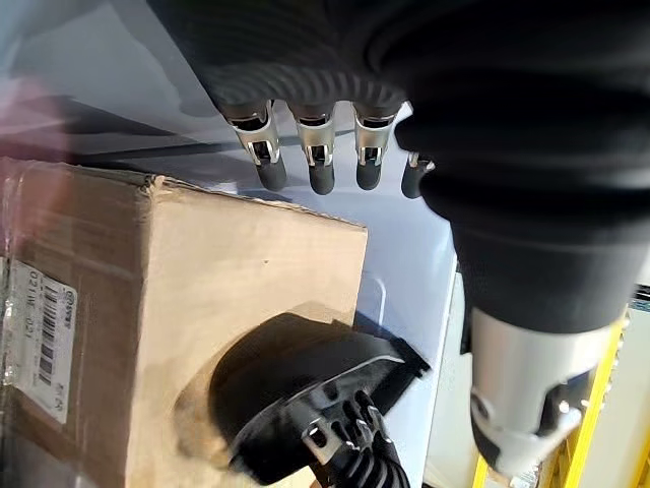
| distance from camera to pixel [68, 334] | 0.166 m. |
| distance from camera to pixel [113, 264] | 0.145 m. |
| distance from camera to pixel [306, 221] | 0.229 m. |
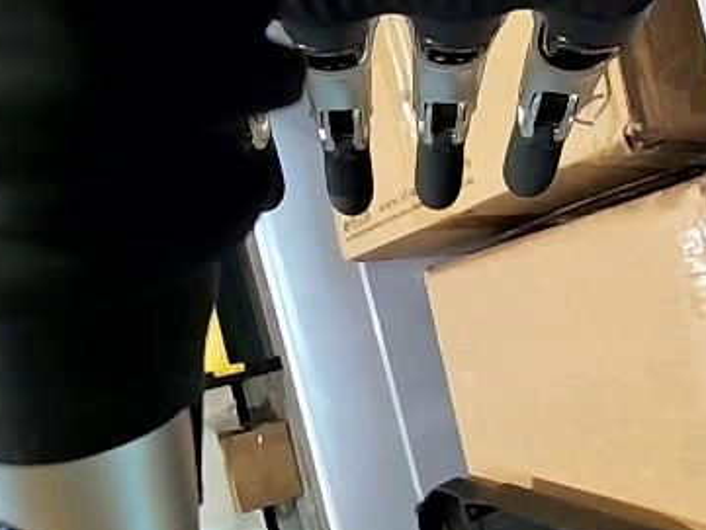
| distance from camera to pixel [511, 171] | 0.165 m. |
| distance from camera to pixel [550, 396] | 0.345 m. |
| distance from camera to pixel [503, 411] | 0.385 m. |
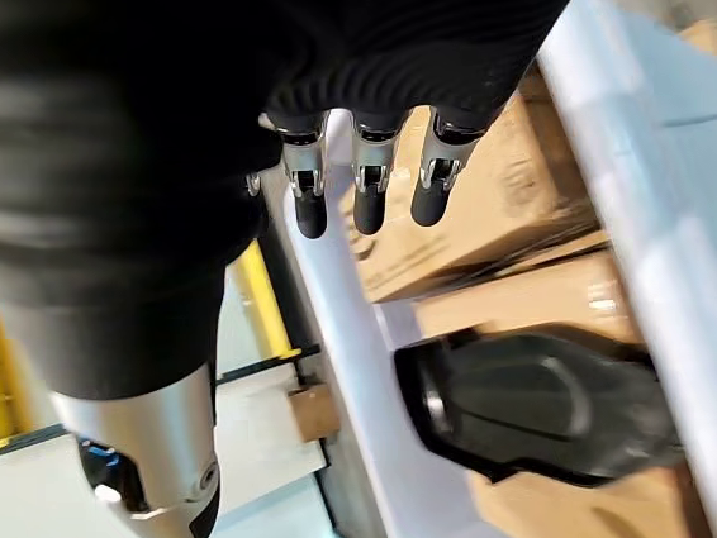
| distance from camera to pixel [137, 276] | 0.052 m. |
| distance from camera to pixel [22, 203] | 0.046 m. |
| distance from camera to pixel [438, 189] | 0.155 m. |
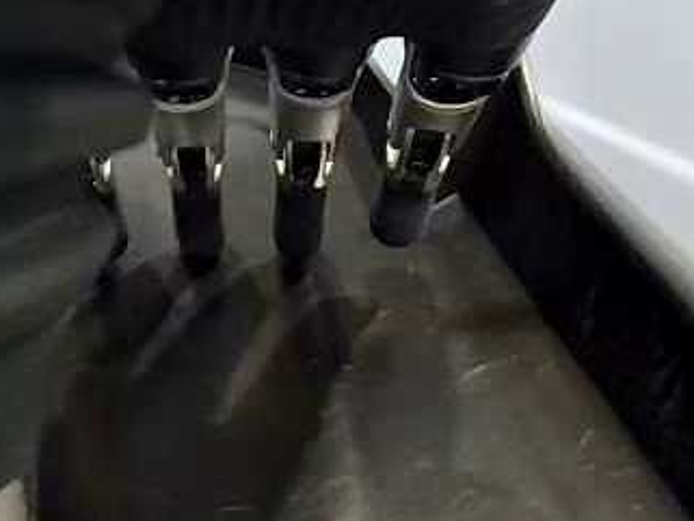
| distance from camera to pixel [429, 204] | 0.150 m. |
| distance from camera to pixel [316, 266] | 0.165 m. |
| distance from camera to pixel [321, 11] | 0.086 m. |
